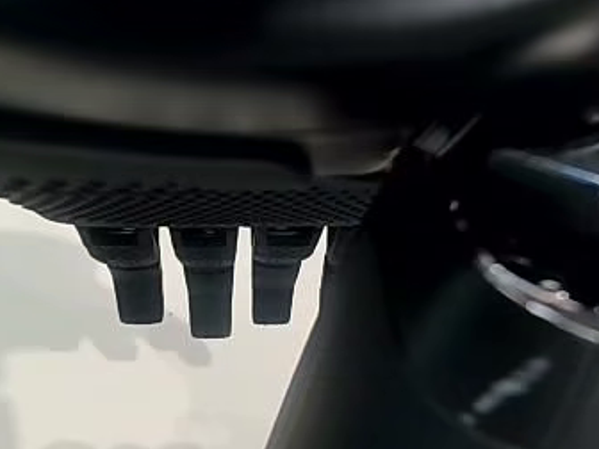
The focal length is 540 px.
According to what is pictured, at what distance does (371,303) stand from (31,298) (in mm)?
170

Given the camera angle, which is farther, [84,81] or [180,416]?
[180,416]

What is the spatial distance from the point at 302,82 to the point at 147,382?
0.180m

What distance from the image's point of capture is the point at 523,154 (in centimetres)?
6.6

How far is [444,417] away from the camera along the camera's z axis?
2.49 inches

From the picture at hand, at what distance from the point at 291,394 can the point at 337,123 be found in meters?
0.046

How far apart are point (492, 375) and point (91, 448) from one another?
0.566 feet

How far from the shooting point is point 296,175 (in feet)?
0.233

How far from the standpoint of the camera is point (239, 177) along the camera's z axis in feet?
0.229

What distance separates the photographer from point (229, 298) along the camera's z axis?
149 millimetres

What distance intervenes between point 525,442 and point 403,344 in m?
0.017

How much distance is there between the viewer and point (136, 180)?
71 millimetres

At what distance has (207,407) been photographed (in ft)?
0.711

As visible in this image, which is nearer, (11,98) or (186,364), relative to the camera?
(11,98)

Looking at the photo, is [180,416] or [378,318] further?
[180,416]

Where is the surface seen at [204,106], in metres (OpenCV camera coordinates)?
(-0.010, -0.012, 0.058)

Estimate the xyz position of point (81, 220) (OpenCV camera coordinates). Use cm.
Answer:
(-3.6, -0.1, 8.7)

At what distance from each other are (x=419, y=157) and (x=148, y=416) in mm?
174

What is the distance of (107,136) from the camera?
0.061 metres

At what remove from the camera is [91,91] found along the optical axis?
5.7 centimetres

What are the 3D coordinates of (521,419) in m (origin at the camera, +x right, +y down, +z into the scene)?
(0.025, 0.022, 0.062)
